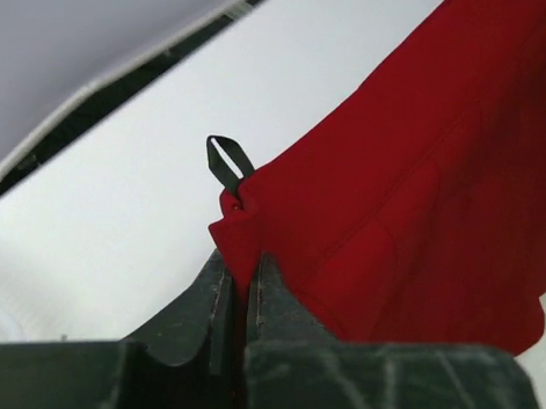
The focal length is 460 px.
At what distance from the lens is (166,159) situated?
0.604 m

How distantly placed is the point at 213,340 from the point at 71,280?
1.644ft

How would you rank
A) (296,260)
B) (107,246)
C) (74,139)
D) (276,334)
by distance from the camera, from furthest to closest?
(74,139) > (107,246) > (296,260) > (276,334)

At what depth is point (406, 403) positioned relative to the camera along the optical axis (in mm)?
31

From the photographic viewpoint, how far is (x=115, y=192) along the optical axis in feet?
1.910

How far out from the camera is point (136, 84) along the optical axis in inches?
27.63

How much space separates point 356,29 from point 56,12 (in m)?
0.427

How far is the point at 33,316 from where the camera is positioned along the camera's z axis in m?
0.503

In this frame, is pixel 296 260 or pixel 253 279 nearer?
pixel 253 279

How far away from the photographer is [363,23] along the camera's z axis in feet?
2.333

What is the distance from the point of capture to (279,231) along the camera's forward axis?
5.90 inches

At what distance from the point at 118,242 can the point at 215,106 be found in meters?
0.236

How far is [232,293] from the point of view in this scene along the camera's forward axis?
110 mm

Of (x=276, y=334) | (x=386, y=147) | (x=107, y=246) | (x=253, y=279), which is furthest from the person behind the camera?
(x=107, y=246)

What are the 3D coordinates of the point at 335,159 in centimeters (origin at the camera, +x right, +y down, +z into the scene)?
(2.3, -1.7, 17.0)

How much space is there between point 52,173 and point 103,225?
0.119 meters

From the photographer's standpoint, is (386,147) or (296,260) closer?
(296,260)

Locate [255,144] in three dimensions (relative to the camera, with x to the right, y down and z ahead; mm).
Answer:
(-24, -80, 607)

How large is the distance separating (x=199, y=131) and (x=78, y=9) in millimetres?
218

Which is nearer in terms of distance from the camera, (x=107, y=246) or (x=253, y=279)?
(x=253, y=279)

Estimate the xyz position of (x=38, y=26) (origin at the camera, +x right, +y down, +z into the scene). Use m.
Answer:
(-0.289, -0.220, 0.550)

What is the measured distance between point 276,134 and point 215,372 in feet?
1.804

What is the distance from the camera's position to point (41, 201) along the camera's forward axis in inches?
22.95
